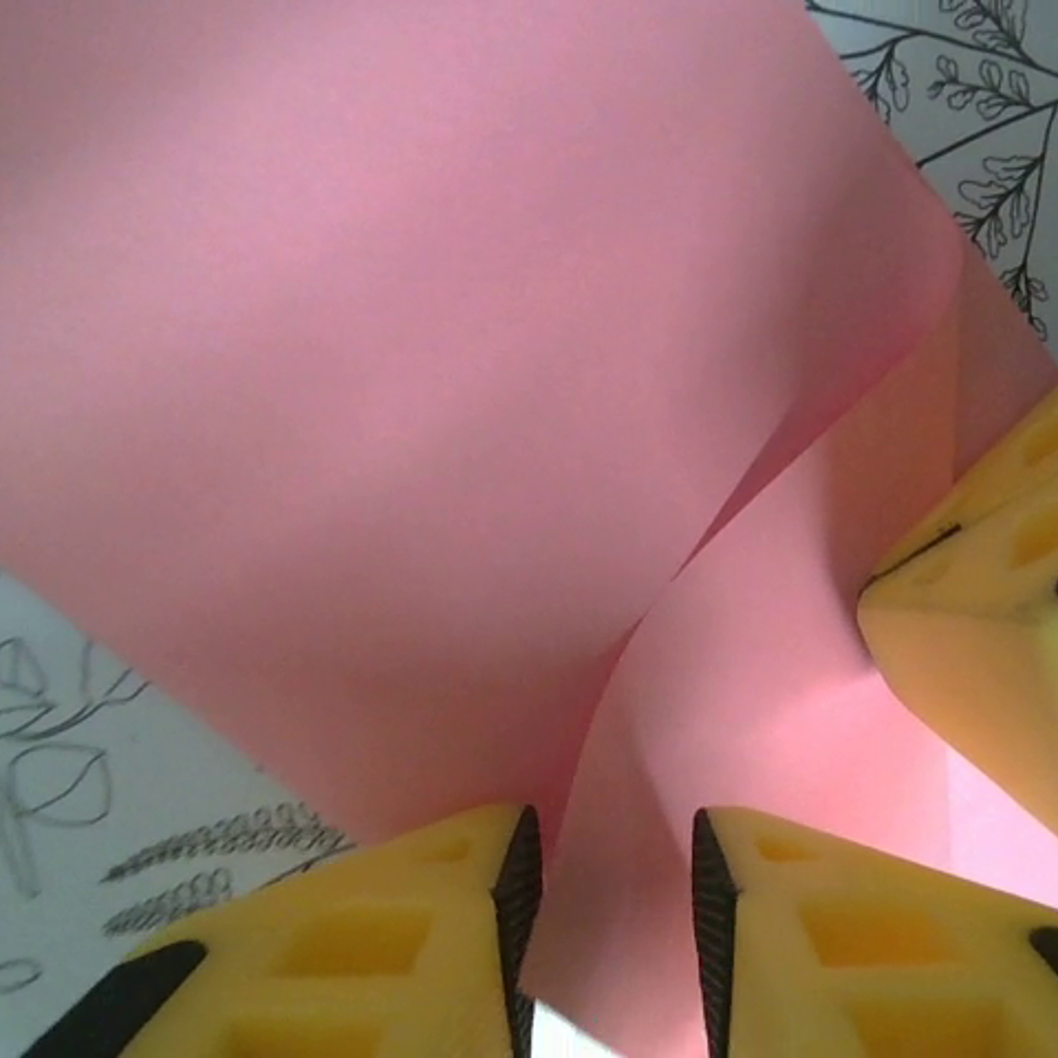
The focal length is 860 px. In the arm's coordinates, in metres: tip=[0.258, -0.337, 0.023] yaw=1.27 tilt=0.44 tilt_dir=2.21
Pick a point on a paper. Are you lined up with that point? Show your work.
Paper: pixel (175, 208)
Where the gripper would land: (601, 819)
Gap right in the picture: about -0.041 m
Gap up in the picture: about 0.066 m
Picture right, in the arm's axes = (cos(yaw), sin(yaw)) = (cos(1.27), sin(1.27)) = (0.296, 0.955)
Picture up, in the arm's axes = (-sin(yaw), cos(yaw)) = (-0.955, 0.296)
Move = gap right * picture right + gap up * picture up = -0.041 * (0.296, 0.955) + 0.066 * (-0.955, 0.296) = (-0.075, -0.020) m
New position = tip + move = (0.258, -0.337) + (-0.075, -0.020) = (0.183, -0.357) m
Distance to move = sqrt((-0.075)^2 + (-0.020)^2) = 0.078 m
Lined up (within 0.02 m)? 0.078 >= 0.02, so no
